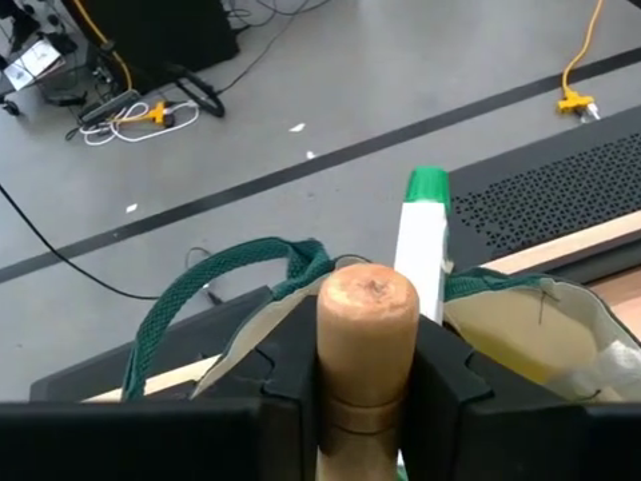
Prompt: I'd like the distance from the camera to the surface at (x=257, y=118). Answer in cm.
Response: 185.7 cm

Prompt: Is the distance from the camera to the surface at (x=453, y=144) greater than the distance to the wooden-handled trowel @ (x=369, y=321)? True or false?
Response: true

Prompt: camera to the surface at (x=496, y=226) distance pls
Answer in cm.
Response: 52.5 cm

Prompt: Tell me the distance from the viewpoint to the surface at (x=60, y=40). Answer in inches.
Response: 89.2 in

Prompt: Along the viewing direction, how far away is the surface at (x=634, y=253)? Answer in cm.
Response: 28.7 cm

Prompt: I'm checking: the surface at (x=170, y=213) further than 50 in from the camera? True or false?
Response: true

